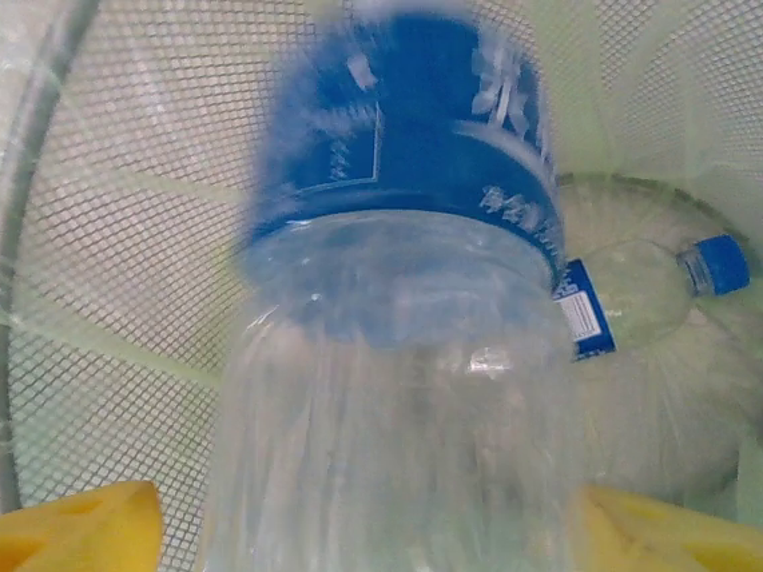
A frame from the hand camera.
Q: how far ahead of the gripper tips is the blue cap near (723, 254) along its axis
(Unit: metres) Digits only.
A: 0.190
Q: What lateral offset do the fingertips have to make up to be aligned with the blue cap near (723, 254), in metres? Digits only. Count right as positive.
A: +0.188
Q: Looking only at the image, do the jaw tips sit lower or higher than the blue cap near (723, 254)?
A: lower
